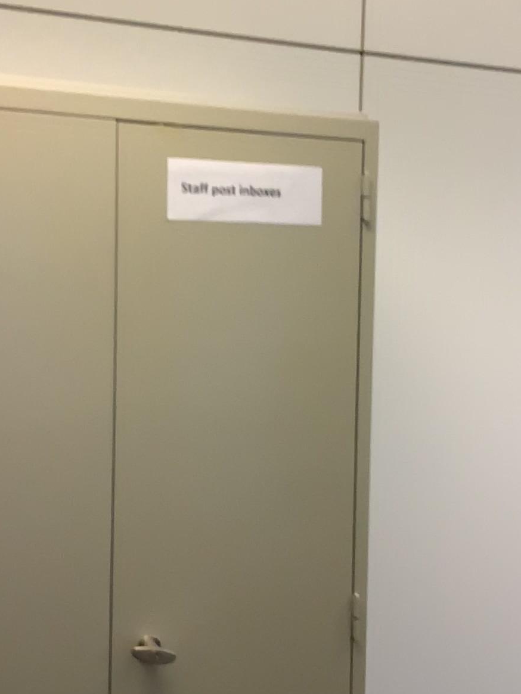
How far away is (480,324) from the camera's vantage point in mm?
2528

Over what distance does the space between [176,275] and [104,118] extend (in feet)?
0.94

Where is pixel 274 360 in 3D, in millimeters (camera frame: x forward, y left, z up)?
(1738, -25, -24)

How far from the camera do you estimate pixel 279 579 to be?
70.2 inches

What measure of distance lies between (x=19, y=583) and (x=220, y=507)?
1.19 feet

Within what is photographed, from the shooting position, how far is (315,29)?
2.26 meters

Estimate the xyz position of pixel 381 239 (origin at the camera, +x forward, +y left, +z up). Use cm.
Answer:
(238, -30, 27)

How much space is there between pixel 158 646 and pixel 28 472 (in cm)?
39

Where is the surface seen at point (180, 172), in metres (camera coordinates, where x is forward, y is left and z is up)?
(1.63, 0.14, 0.30)

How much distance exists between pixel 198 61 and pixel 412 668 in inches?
64.0

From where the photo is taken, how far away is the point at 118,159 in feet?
5.23

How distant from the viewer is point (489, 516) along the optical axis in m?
2.59

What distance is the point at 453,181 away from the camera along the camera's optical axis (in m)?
2.45

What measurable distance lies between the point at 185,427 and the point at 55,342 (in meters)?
0.27

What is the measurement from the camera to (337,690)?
73.1 inches

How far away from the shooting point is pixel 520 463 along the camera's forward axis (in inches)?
103

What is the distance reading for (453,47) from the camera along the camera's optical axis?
242 cm
